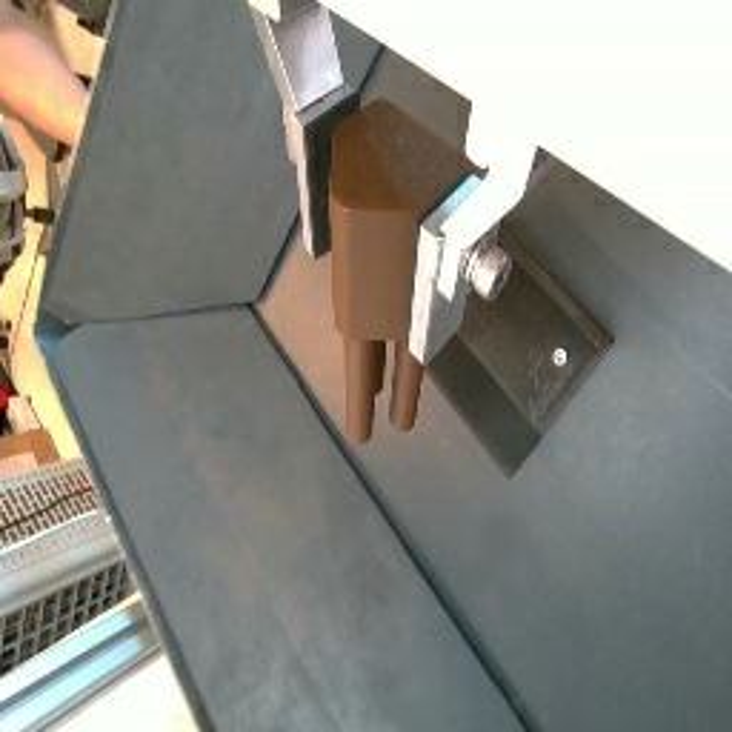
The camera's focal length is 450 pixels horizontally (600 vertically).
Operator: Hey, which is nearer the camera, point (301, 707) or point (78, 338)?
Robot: point (301, 707)
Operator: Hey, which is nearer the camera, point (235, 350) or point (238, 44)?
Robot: point (238, 44)
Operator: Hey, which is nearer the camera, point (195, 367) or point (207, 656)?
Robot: point (207, 656)
